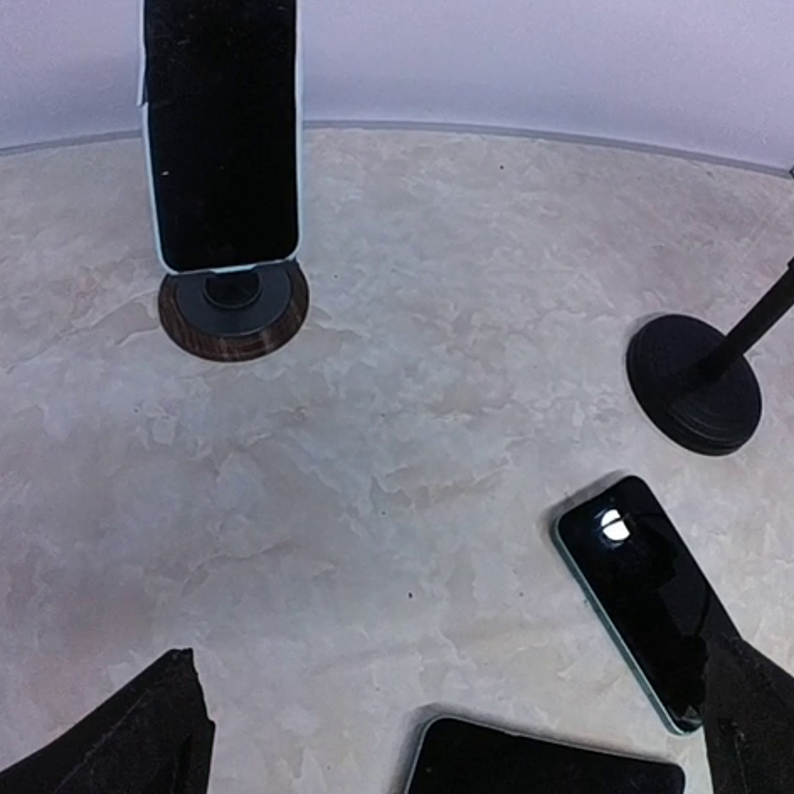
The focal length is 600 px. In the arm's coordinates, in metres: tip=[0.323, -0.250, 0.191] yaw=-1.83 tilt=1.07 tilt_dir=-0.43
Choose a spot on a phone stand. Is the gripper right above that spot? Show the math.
Phone stand: at (693, 382)
Going straight down, the gripper lands at: (343, 718)
Gap right in the image ≈ 0.224 m
Gap up in the image ≈ 0.206 m
Image right, in the arm's axes = (cos(yaw), sin(yaw)) = (cos(-1.83), sin(-1.83)) = (-0.256, -0.967)
Image up, in the arm's axes = (-sin(yaw), cos(yaw)) = (0.967, -0.256)
Move = gap right · image right + gap up · image up = 0.224 · (-0.256, -0.967) + 0.206 · (0.967, -0.256) = (0.142, -0.269) m
Goal = tip + move = (0.323, -0.250) + (0.142, -0.269) = (0.465, -0.519) m
Distance to move = √(0.142² + (-0.269)²) = 0.304 m
Lined up (within 0.02 m)? 0.304 ≥ 0.02, so no
